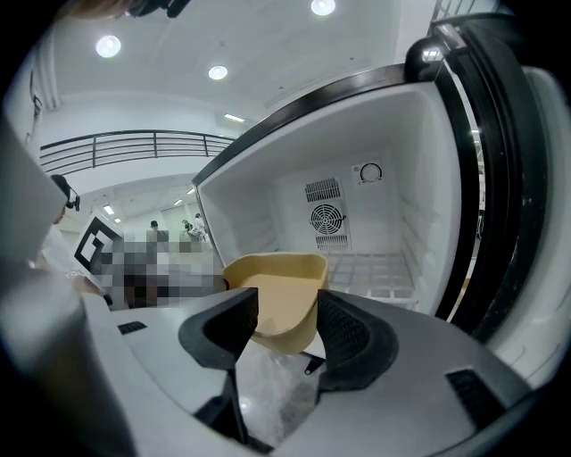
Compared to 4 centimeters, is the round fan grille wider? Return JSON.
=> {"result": true}
